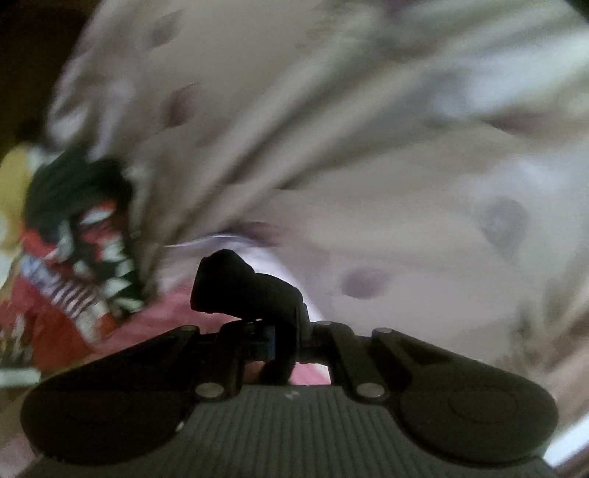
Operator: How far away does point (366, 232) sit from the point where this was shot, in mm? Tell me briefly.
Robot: Around 357 millimetres.
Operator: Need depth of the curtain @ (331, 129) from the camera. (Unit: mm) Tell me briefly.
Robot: Around 266 millimetres.
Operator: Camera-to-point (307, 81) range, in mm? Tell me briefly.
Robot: Approximately 249 millimetres.
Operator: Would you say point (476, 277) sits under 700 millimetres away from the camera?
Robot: Yes.
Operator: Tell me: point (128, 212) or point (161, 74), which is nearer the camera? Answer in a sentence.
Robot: That's point (161, 74).
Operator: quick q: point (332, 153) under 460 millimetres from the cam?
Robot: Yes.
